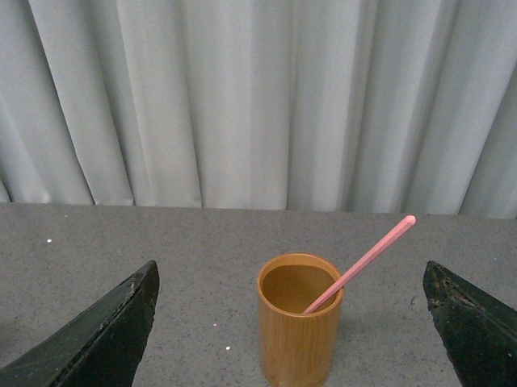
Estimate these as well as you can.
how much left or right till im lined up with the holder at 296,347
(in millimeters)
right: 27 mm
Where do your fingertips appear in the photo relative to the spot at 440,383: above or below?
above
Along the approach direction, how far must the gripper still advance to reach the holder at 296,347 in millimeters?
about 110 mm
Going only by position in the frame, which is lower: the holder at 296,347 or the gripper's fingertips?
the holder at 296,347
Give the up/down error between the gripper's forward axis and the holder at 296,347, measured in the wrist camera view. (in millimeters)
down: 198 mm
